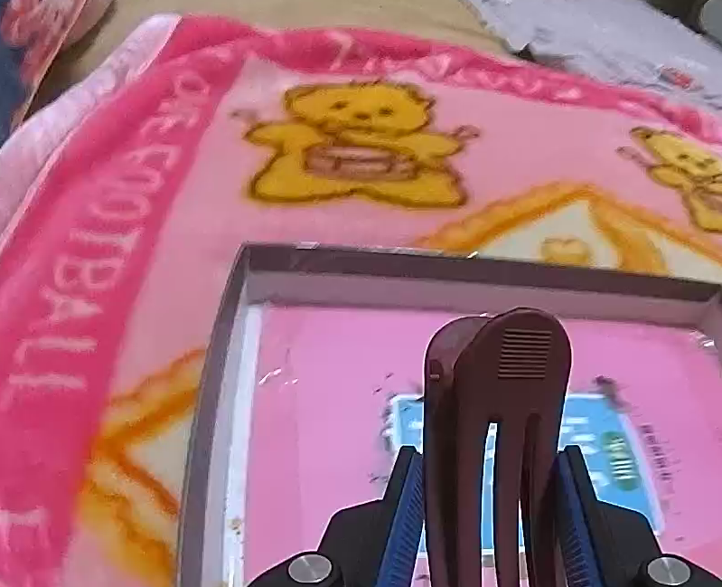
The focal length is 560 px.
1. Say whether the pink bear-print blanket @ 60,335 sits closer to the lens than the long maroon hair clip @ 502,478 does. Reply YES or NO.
NO
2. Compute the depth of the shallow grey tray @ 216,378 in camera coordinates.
roughly 9.2 inches
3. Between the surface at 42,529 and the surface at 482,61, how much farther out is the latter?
roughly 15.9 inches
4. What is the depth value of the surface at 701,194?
roughly 19.0 inches
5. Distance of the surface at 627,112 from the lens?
roughly 23.1 inches
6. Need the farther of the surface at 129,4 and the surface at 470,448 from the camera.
the surface at 129,4
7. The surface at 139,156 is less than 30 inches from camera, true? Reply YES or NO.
YES
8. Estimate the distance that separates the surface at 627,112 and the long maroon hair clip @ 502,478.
roughly 24.3 inches
